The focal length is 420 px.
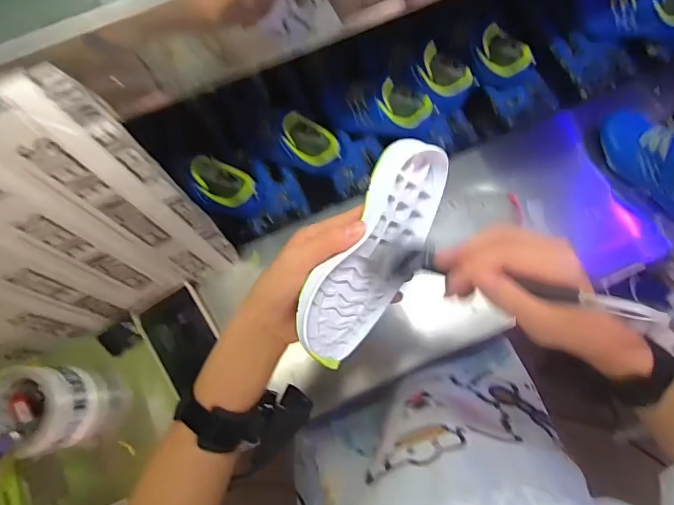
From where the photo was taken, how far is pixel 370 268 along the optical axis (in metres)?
0.33

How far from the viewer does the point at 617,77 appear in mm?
642

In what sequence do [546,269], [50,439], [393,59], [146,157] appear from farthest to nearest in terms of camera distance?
1. [393,59]
2. [50,439]
3. [146,157]
4. [546,269]

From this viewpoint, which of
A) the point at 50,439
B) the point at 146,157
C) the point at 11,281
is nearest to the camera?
the point at 146,157

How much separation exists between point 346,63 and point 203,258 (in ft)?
1.35

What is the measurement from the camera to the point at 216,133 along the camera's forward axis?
28.28 inches

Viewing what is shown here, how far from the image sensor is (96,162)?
364 millimetres

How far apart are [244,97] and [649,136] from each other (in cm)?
60.8

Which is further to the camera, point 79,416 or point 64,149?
point 79,416

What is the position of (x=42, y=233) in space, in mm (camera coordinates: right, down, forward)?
(-270, -18, 413)

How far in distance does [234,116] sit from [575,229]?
58.1 cm

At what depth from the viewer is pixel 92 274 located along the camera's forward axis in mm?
499

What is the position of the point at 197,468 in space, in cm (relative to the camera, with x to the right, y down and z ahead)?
(-10.9, 17.1, 34.2)

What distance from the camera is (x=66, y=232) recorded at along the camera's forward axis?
42.6 centimetres

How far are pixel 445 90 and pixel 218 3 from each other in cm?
32.1

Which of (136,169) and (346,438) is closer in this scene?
(136,169)

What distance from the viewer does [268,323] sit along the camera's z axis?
325 mm

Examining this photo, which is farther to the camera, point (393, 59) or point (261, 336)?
point (393, 59)

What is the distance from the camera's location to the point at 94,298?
0.54 meters

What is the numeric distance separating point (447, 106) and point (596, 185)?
0.25m

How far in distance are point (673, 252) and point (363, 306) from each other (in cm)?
46.8

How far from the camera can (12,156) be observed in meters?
0.34

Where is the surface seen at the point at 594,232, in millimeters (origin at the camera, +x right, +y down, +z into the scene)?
(387, -31, 601)
